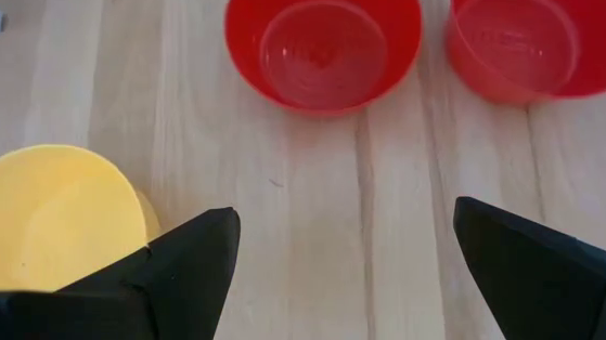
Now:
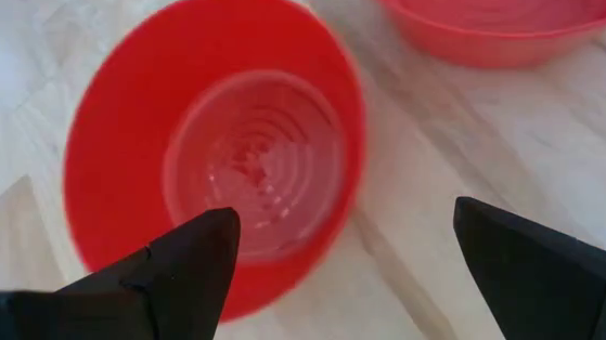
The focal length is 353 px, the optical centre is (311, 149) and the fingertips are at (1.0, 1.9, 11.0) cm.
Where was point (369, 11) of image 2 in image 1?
[438, 22]
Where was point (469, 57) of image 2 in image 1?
[470, 79]
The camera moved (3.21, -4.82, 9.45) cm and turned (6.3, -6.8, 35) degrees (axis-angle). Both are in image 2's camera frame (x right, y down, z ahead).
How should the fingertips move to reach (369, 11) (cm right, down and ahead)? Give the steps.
In image 1: (438, 22)
Lens distortion: small
Without the rotation = (438, 22) rotated by (-6.3, 6.8, -35) degrees = (392, -2)
Disparity in x = 392 - 369 = 23 px
Pixels from centre = 392 - 311 = 81 px
Depth = (focal length * move right - pixels from centre * move ahead) / disparity = (353 * 3.21 - 81 * 9.45) / 23 = (1133.13 - 765.45) / 23 = 367.68 / 23 = 16.0 cm
Right of the camera = (x - centre x) * depth / focal length = (369 - 311) * 16.0 / 353 = 2.6 cm
Down from the camera = (y - centre y) * depth / focal length = (11 - 149) * 16.0 / 353 = -6.3 cm
Offset = (right, down, depth) - fingertips = (2.6, -6.3, 16.0) - (1.0, 1.9, 11.0) = (1.6, -8.2, 5.0) cm
Between the fingers? no
